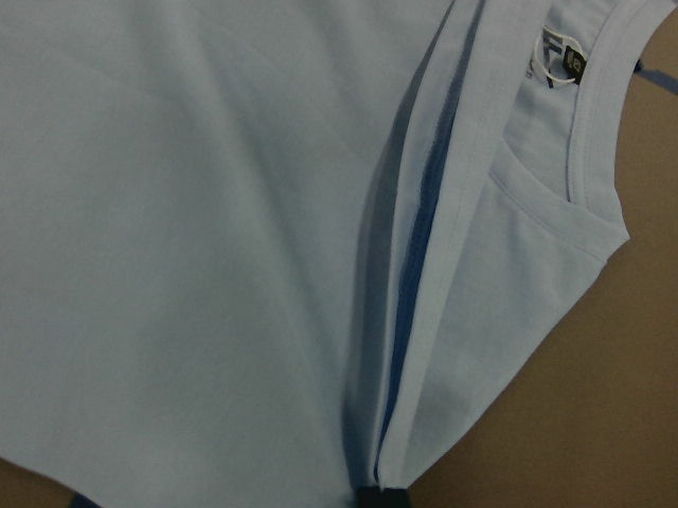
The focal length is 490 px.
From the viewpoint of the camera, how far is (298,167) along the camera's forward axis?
21.2 cm

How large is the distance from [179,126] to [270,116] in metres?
0.039

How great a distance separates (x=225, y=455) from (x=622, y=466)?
0.514ft

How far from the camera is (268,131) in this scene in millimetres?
215

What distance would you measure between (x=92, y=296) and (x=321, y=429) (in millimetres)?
99

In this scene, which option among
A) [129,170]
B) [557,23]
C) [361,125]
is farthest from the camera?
[557,23]

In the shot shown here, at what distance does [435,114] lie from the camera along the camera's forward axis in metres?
0.230

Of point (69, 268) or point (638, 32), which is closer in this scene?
point (69, 268)

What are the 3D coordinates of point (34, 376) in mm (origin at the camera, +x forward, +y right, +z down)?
(172, -108, 44)

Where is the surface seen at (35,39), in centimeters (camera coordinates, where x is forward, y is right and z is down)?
(21.1, -13.2, -9.2)

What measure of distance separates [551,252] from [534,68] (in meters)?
0.098

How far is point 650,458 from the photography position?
19.9cm

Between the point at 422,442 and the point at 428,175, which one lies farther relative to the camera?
the point at 428,175

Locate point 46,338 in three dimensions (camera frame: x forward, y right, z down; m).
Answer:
(0.177, -0.107, 0.031)

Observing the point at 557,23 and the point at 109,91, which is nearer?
the point at 109,91

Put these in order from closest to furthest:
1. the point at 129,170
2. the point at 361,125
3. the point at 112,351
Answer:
the point at 112,351 < the point at 129,170 < the point at 361,125

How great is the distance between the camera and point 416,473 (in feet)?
0.606

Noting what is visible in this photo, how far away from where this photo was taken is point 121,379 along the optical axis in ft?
0.581

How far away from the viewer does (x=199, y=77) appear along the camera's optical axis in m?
0.217

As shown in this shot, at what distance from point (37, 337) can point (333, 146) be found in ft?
0.454

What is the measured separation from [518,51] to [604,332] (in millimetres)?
143

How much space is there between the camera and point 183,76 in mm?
215

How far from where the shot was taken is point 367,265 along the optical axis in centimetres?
20.4
